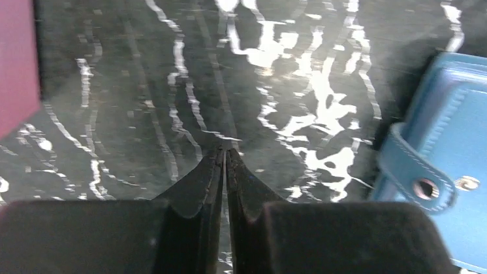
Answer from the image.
[request] What's the z-distance of the blue case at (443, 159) from the camera? Roughly is fine.
[reply] 14 cm from the camera.
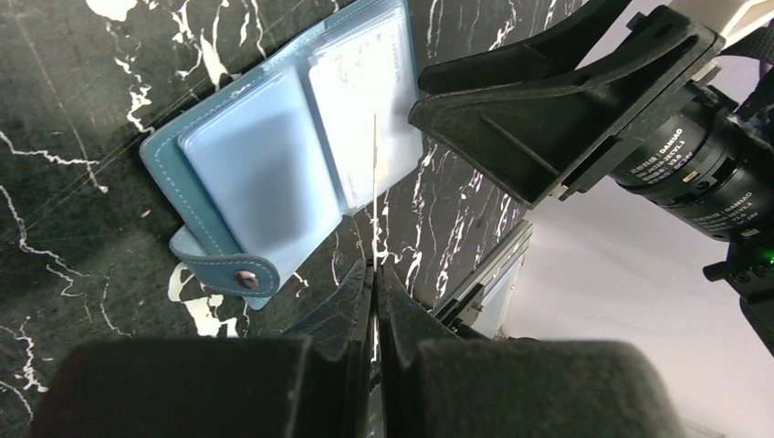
[request] What's the z-distance of the card holder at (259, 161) from the camera? Roughly is fine.
[reply] 16 cm from the camera.
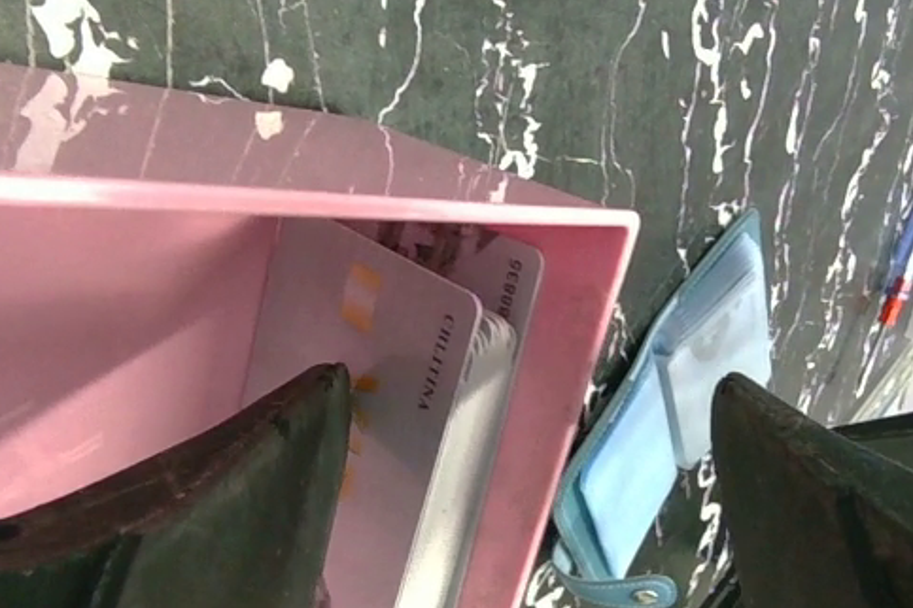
[request] What's the z-distance of the blue case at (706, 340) from the camera? Roughly is fine.
[reply] 34 cm from the camera.
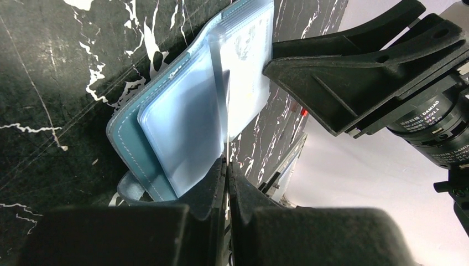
[request] What's the z-distance of the blue case at (170, 149) from the camera? Roughly is fine.
[reply] 13 cm from the camera.
